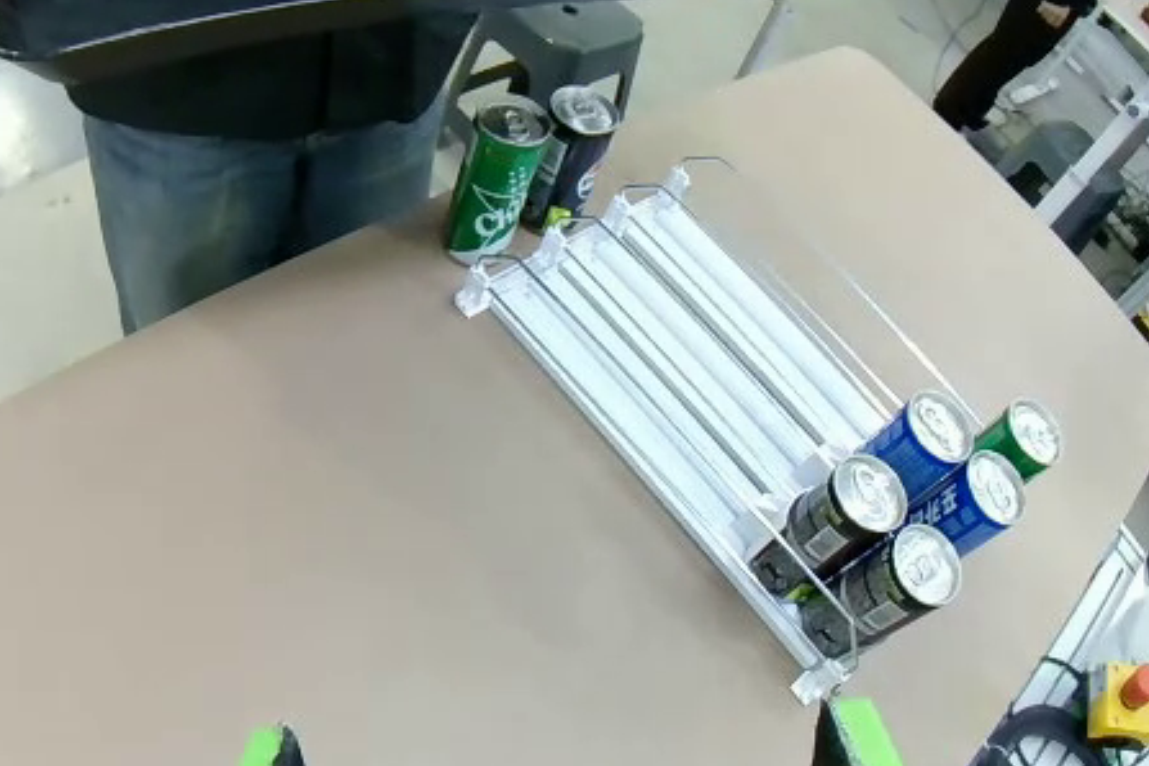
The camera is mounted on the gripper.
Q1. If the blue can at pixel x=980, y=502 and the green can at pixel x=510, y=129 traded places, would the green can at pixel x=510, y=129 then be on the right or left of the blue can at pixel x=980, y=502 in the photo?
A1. right

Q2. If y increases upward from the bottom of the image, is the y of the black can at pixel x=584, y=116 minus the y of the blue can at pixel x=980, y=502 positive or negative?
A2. positive

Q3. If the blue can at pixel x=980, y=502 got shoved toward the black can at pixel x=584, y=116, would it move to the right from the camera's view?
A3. no

